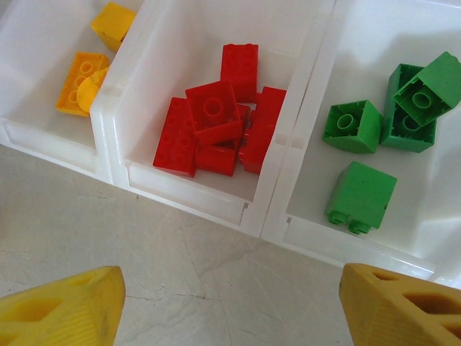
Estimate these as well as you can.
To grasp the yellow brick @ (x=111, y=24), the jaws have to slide left.
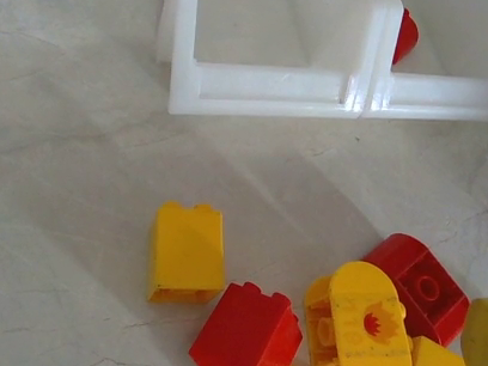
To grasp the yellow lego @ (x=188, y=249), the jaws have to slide left.
